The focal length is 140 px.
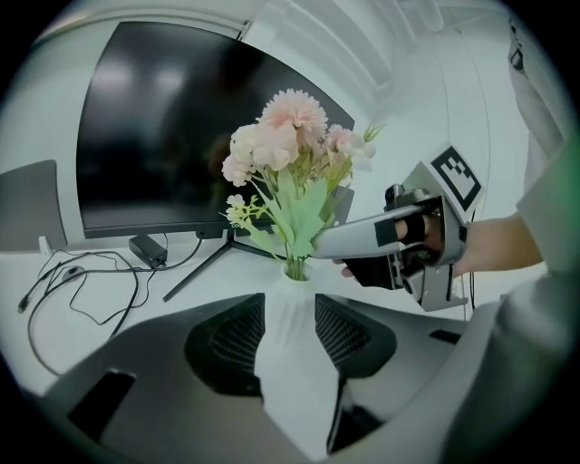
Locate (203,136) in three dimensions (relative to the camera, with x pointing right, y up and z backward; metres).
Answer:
(-0.136, 0.148, -0.169)

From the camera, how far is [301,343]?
0.171 m

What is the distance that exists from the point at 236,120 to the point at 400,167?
108.4cm

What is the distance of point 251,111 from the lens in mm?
190

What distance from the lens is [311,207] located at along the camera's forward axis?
0.353ft

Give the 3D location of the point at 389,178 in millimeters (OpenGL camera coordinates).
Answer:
(729, 378, -840)

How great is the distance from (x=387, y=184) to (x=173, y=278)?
1227 mm

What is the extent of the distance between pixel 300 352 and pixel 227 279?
0.192m

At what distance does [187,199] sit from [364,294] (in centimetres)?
42.6

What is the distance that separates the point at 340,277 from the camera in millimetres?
346

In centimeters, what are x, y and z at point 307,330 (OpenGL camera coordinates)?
(2.9, -16.4, -19.4)

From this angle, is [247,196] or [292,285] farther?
[247,196]

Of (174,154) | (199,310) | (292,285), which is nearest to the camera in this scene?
(199,310)

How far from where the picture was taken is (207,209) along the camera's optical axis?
0.227 meters

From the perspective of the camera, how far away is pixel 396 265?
0.138 meters

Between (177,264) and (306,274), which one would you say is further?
(177,264)

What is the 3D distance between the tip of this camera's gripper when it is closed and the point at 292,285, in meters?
0.023

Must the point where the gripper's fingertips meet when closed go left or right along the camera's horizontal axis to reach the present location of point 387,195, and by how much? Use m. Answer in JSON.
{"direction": "right", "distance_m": 0.116}

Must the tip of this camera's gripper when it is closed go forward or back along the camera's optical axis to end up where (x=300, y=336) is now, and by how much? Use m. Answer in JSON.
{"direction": "forward", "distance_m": 0.071}

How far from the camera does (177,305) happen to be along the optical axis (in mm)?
170

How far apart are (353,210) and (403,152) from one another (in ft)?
1.883

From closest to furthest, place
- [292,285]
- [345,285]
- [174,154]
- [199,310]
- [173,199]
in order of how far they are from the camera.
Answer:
[199,310] → [292,285] → [174,154] → [173,199] → [345,285]

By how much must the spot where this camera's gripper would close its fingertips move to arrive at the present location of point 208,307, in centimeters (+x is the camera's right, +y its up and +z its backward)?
(-5.1, 1.3, 5.0)

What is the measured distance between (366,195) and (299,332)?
107.6 centimetres

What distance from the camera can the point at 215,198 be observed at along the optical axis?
8.93 inches

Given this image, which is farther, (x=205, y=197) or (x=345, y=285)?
(x=345, y=285)

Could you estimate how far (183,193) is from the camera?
0.188 m
